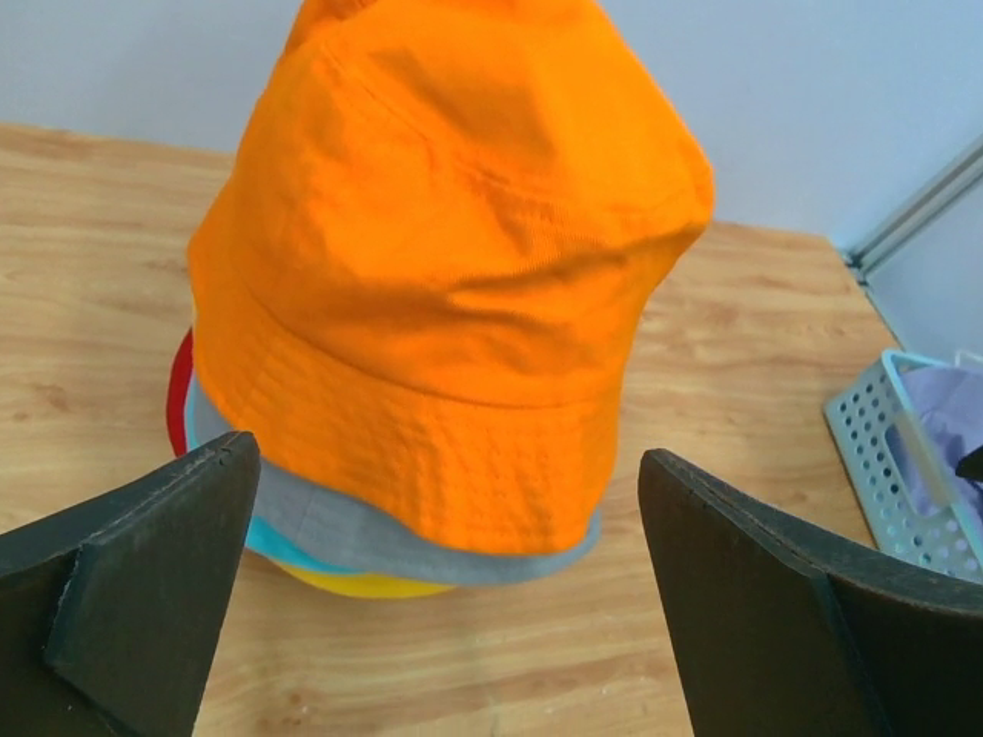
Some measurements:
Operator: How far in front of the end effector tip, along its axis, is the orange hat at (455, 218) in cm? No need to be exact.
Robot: Around 7 centimetres to go.
